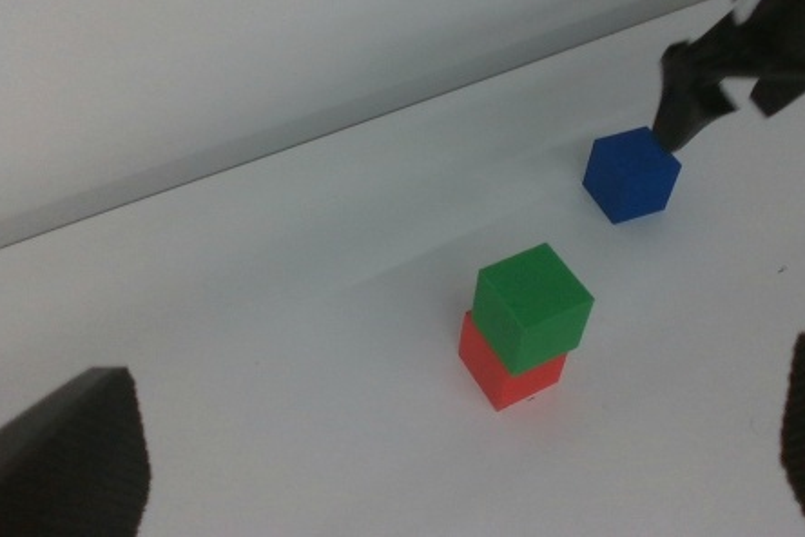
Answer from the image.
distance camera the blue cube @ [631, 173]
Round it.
About 63 cm
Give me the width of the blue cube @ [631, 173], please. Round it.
About 7 cm
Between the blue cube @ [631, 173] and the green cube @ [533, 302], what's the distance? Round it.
About 20 cm
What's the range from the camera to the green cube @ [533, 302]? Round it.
About 47 cm
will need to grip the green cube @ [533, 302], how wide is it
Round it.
About 7 cm
